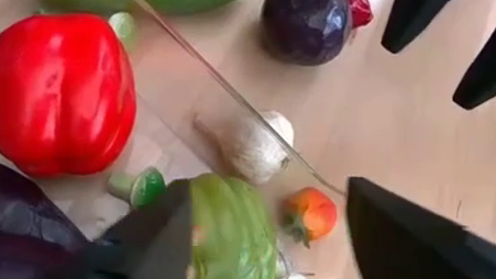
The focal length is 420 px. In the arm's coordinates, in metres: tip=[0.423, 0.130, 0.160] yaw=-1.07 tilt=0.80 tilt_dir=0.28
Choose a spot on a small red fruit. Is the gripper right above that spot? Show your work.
Small red fruit: at (309, 205)
Where the gripper would land: (201, 249)
Gap right in the picture ≈ 0.070 m
Gap up in the picture ≈ 0.032 m
Picture right, in the arm's axes = (cos(yaw), sin(yaw)) = (cos(-1.07), sin(-1.07)) = (0.480, -0.877)
Picture up, in the arm's axes = (-sin(yaw), cos(yaw)) = (0.877, 0.480)
Move = gap right × picture right + gap up × picture up = 0.070 × (0.480, -0.877) + 0.032 × (0.877, 0.480) = (0.062, -0.046) m
Goal = tip + move = (0.423, 0.130) + (0.062, -0.046) = (0.485, 0.084) m
Length of the move = √(0.062² + (-0.046)²) = 0.077 m
Lined up (within 0.02 m)? 0.077 ≥ 0.02, so no
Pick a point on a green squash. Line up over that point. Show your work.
Green squash: at (235, 250)
Where the gripper would land: (201, 249)
Gap right in the picture ≈ 0.017 m
Gap up in the picture ≈ 0.001 m
Picture right, in the arm's axes = (cos(yaw), sin(yaw)) = (cos(-1.07), sin(-1.07)) = (0.480, -0.877)
Picture up, in the arm's axes = (-sin(yaw), cos(yaw)) = (0.877, 0.480)
Move = gap right × picture right + gap up × picture up = 0.017 × (0.480, -0.877) + 0.001 × (0.877, 0.480) = (0.009, -0.014) m
Goal = tip + move = (0.423, 0.130) + (0.009, -0.014) = (0.432, 0.116) m
Length of the move = √(0.009² + (-0.014)²) = 0.017 m
Already lined up (within 0.02 m)? 0.017 < 0.02, so yes
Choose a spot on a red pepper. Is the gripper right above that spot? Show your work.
Red pepper: at (59, 105)
Where the gripper would land: (201, 249)
Gap right in the picture ≈ -0.073 m
Gap up in the picture ≈ 0.062 m
Picture right, in the arm's axes = (cos(yaw), sin(yaw)) = (cos(-1.07), sin(-1.07)) = (0.480, -0.877)
Picture up, in the arm's axes = (-sin(yaw), cos(yaw)) = (0.877, 0.480)
Move = gap right × picture right + gap up × picture up = -0.073 × (0.480, -0.877) + 0.062 × (0.877, 0.480) = (0.019, 0.094) m
Goal = tip + move = (0.423, 0.130) + (0.019, 0.094) = (0.442, 0.224) m
Length of the move = √(0.019² + 0.094²) = 0.096 m
Lined up (within 0.02 m)? 0.096 ≥ 0.02, so no
